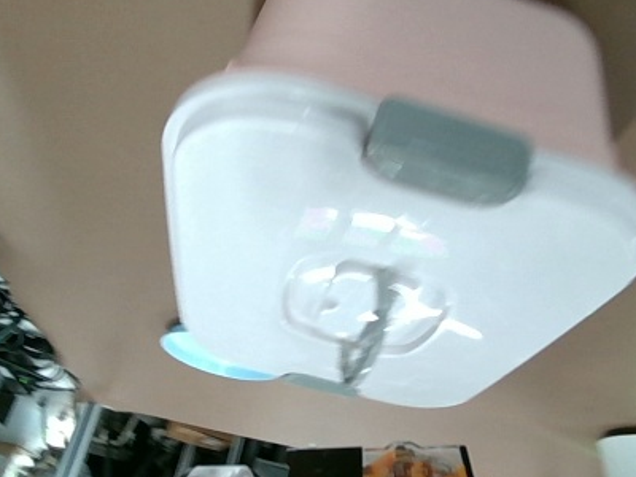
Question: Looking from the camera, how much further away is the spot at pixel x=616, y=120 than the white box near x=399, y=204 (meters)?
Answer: 0.127 m

